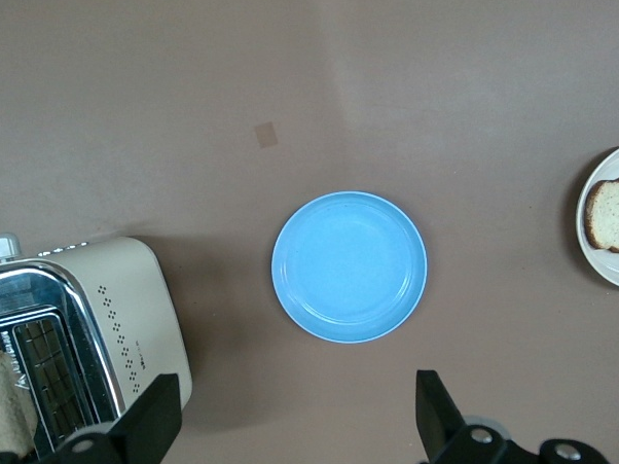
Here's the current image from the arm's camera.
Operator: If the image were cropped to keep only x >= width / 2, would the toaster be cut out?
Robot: yes
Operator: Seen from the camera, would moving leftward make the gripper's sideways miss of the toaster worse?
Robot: no
